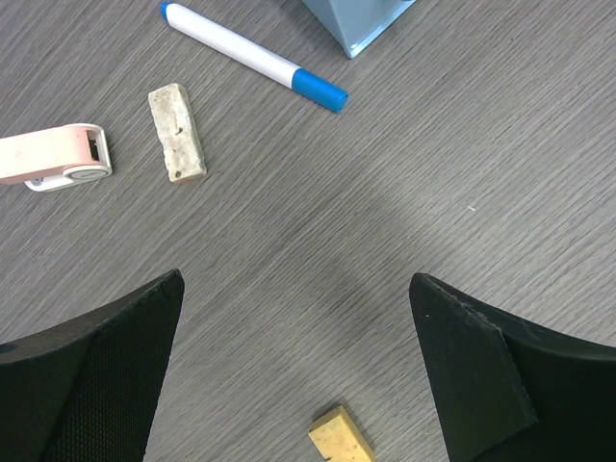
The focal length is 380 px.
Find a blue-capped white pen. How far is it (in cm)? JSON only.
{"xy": [180, 18], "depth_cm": 21.3}
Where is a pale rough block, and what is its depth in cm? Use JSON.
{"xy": [169, 105], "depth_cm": 21.3}
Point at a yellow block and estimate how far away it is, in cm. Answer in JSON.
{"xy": [334, 433], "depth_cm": 19.8}
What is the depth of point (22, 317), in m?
0.25
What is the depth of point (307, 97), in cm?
20.9
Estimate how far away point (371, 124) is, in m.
0.20
